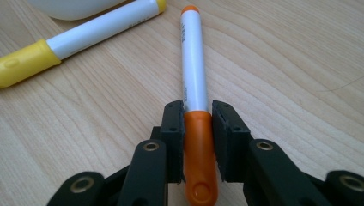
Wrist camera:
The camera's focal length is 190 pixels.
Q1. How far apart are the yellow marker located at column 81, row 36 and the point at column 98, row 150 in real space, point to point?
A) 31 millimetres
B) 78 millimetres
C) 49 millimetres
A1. B

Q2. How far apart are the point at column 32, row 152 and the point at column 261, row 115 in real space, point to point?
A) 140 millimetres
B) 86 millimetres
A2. A

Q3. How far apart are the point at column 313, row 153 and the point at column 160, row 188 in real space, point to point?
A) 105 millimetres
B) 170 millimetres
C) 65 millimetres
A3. A

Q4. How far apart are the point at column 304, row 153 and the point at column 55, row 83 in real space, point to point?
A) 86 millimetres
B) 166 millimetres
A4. B

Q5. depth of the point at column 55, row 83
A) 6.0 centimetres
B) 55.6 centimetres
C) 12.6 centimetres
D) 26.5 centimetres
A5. C

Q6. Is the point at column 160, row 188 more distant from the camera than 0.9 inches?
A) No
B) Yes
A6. B

